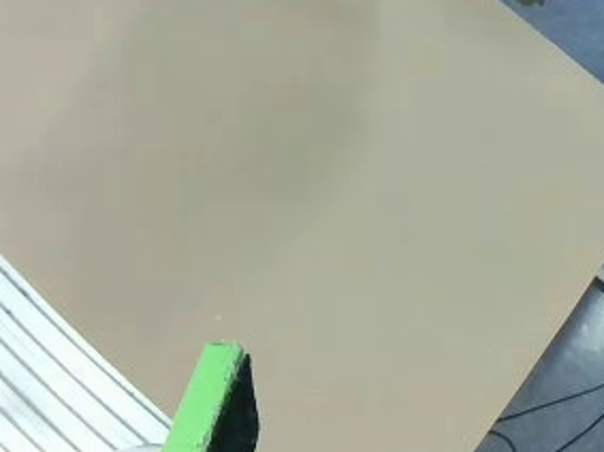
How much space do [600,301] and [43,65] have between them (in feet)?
4.571

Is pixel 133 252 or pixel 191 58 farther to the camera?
pixel 191 58

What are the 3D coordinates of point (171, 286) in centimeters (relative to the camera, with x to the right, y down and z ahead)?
(-12.8, 6.0, 75.0)

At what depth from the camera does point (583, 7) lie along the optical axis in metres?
1.945

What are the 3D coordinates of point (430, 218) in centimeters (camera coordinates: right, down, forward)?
(13.1, -0.7, 79.2)

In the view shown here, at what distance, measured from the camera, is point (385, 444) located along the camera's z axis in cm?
72.4

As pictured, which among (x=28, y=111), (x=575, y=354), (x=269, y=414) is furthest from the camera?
(x=575, y=354)

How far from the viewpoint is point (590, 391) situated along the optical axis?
1662 millimetres

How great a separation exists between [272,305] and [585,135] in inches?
15.93

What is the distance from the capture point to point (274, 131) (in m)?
0.803

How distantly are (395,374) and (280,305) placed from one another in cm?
13.0

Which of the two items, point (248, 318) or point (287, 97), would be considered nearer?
point (248, 318)

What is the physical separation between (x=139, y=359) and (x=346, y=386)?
199 mm

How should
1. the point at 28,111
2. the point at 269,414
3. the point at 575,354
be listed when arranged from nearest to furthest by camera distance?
the point at 269,414, the point at 28,111, the point at 575,354

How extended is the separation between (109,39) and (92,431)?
0.430 m

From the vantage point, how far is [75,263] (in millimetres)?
746

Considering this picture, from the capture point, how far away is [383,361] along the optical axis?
74.6 cm

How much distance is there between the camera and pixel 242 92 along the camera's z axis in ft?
2.663

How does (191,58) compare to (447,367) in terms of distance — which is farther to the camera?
(191,58)

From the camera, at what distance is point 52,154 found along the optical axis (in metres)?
0.774

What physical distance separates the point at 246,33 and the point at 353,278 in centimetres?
29.2

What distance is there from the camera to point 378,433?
72.6 centimetres

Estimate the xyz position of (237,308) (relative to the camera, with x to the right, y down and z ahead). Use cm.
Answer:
(-6.3, 7.9, 74.8)
